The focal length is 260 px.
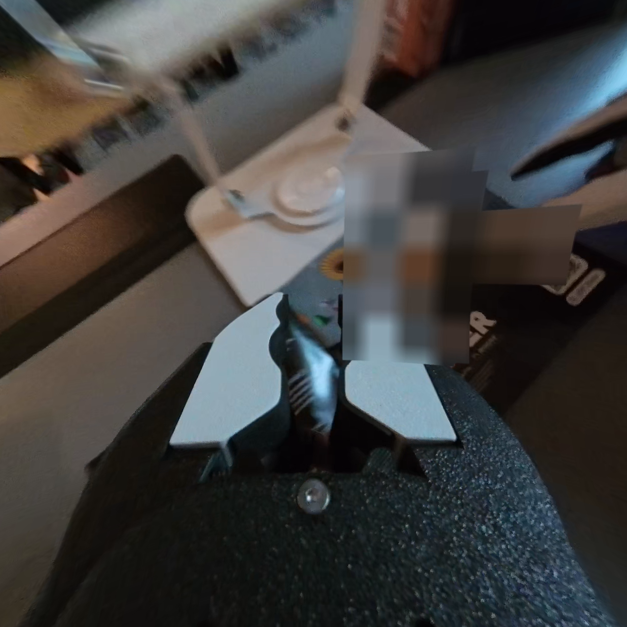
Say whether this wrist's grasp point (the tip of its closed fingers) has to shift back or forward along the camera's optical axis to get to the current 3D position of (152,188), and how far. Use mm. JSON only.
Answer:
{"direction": "forward", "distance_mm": 150}

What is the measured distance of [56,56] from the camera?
0.274 ft

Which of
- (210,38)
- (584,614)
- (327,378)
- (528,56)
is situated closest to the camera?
(584,614)

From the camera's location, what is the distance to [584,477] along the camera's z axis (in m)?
0.152

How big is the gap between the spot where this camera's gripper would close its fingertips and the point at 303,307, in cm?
7.1

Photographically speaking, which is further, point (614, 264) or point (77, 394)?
point (77, 394)

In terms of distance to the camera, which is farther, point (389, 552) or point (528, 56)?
point (528, 56)

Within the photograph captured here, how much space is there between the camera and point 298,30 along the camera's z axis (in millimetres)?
648

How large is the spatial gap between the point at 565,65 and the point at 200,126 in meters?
0.394

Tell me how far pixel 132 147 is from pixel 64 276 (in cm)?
17.9

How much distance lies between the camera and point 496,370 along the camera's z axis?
17.8 cm

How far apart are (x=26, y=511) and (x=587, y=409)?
39.2 cm

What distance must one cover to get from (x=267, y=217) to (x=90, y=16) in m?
0.173

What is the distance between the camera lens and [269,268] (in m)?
0.231

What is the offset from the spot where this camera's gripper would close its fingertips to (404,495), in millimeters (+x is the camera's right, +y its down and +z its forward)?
(17, 43, -95)

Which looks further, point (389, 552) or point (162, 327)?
point (162, 327)

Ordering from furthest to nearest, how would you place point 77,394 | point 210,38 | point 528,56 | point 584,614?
point 528,56 → point 77,394 → point 210,38 → point 584,614

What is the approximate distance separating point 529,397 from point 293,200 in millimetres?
236

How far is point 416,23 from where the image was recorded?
0.256 m

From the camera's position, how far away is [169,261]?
0.255 meters

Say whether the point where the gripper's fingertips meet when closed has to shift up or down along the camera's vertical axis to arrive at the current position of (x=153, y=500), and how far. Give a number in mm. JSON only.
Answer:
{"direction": "down", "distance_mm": 46}

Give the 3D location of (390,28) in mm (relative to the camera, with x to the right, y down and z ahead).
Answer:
(81, -300, 277)

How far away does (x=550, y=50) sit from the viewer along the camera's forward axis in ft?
0.900

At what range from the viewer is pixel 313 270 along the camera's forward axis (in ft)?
0.734

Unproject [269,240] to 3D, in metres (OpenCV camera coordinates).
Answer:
(-0.040, -0.067, 0.241)

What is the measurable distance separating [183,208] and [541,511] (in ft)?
1.064

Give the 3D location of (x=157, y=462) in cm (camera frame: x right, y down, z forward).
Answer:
(-3.5, 3.4, 5.9)
